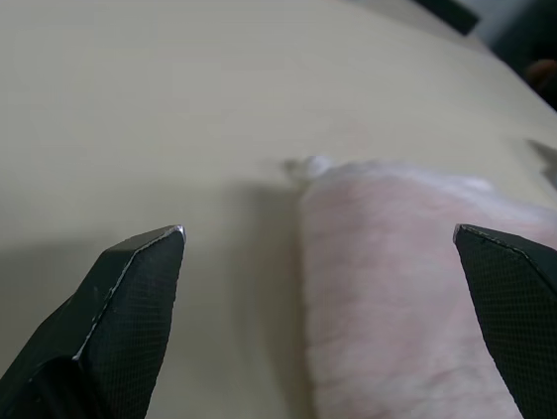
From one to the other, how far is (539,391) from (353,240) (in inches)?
2.86

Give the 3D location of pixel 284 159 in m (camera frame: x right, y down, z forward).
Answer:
(0.004, -0.027, 0.211)

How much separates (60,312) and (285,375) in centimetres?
8.4

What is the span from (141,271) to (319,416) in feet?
0.266

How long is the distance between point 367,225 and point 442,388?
5.6 centimetres

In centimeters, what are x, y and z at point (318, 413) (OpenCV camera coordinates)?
(1.3, 6.4, 12.3)

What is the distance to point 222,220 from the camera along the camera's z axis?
161 mm

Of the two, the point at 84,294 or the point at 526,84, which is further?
the point at 526,84

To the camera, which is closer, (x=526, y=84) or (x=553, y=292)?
(x=553, y=292)

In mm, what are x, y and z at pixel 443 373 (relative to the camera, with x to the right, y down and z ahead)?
(51, 51, 120)

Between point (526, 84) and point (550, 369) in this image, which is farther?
point (526, 84)

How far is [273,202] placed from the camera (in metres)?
0.184

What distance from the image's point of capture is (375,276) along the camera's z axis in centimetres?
12.9

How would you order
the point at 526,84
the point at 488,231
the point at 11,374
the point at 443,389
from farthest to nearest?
the point at 526,84
the point at 443,389
the point at 488,231
the point at 11,374

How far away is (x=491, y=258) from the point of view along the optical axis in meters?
0.086

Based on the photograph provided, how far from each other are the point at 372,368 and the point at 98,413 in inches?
3.24

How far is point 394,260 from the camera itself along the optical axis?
5.18 inches

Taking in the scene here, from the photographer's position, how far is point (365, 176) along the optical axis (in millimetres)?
148

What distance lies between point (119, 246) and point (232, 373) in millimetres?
61

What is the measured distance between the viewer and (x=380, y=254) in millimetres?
132

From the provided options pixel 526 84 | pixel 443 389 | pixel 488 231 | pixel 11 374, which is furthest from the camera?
pixel 526 84

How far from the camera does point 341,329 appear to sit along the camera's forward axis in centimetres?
12.4

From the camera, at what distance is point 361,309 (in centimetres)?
12.5
